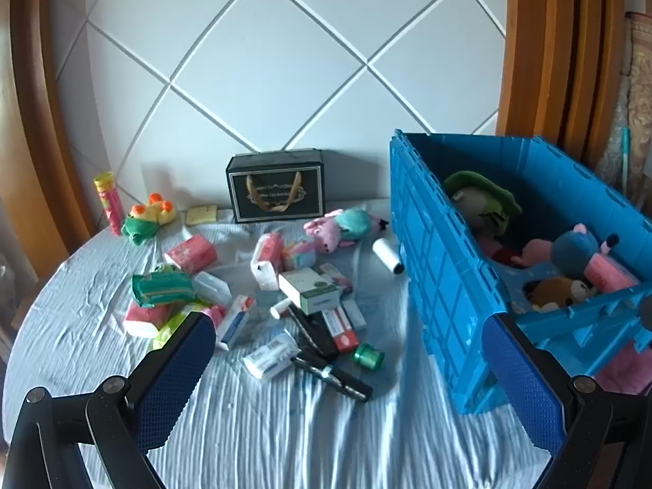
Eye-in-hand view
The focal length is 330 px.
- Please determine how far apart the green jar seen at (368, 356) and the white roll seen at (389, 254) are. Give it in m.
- 0.285 meters.
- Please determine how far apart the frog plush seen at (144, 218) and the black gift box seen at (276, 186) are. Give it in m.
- 0.415 meters.
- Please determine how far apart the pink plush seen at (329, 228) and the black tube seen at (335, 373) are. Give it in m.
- 0.380 meters.
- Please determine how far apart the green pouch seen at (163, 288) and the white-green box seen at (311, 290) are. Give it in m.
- 0.319 meters.
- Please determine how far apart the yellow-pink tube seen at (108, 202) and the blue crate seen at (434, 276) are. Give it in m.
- 0.952 meters.
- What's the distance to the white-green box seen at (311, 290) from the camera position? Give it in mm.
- 618 millimeters.
